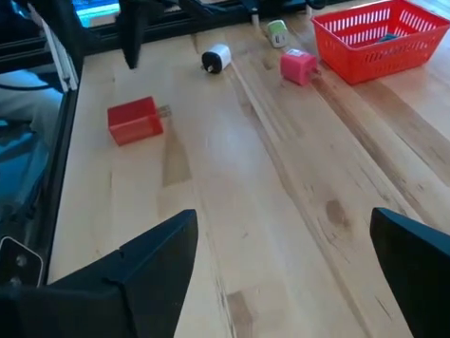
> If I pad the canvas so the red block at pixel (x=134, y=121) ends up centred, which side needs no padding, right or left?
right
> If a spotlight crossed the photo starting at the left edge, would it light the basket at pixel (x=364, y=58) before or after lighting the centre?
after
